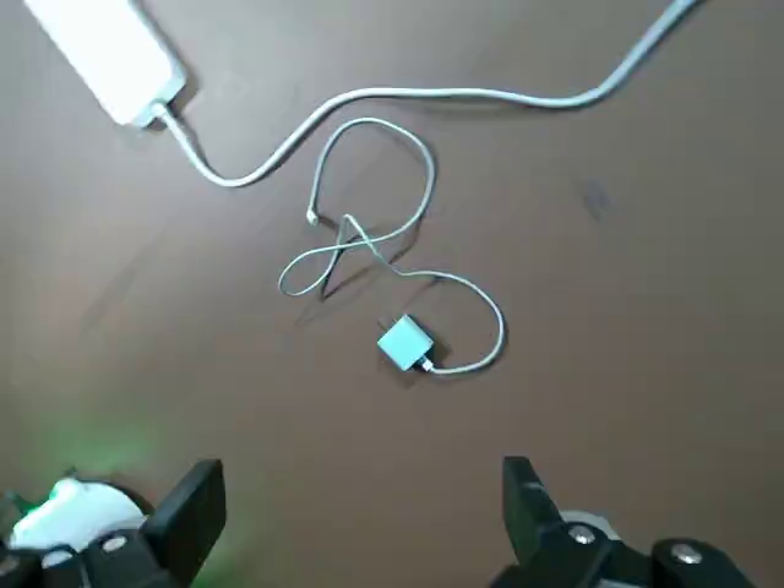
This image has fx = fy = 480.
Input: I need to center on the charger at pixel (404, 344). Shift left or right?
Output: right
Input: Estimate how much forward motion is left before the fingertips draw level with the charger at pixel (404, 344). (in centimetres) Digits only.
Output: 33.1
